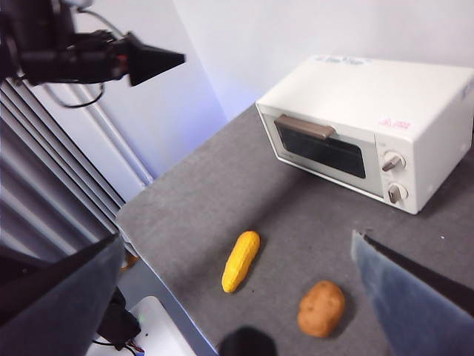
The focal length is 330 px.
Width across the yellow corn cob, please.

About 45 mm across.

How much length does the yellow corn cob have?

About 131 mm, I think.

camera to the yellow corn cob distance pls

Estimated at 655 mm.

